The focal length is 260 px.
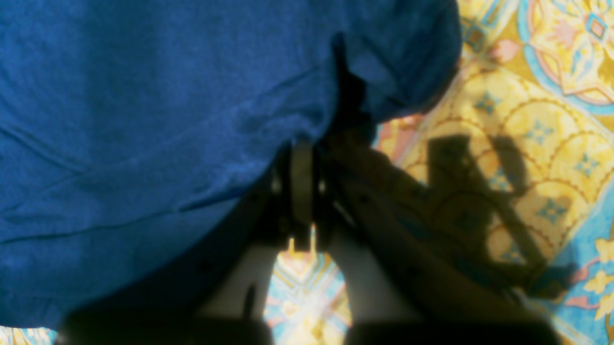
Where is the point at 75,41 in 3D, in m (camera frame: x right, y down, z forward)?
(-0.175, -0.099, 0.194)

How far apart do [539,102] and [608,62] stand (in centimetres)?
3.4

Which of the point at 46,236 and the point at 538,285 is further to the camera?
the point at 46,236

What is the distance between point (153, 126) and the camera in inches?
7.02

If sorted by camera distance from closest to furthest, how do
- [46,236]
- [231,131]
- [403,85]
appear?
1. [403,85]
2. [231,131]
3. [46,236]

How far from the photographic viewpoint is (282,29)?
0.15 metres

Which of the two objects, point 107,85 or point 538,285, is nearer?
point 538,285

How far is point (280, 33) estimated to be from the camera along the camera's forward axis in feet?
0.50

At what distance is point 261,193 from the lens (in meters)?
0.09

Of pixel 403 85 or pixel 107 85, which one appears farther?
pixel 107 85

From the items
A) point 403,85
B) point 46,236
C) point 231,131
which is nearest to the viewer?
point 403,85

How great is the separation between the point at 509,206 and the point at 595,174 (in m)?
0.04

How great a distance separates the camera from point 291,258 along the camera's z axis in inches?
6.98

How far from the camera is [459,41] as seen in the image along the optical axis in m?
0.14

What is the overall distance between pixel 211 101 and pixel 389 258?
0.15 m

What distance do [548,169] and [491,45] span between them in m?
0.07

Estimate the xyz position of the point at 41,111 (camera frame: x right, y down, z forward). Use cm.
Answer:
(-20.0, -4.6, 19.4)

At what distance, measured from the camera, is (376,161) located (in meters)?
0.15

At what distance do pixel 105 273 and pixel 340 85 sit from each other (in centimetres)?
21.6

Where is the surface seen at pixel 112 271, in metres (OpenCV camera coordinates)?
(-0.146, 0.074, 0.195)

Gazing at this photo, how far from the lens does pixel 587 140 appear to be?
13.0cm

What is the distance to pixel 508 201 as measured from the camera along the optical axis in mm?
142

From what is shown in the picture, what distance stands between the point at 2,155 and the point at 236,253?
25.9 centimetres
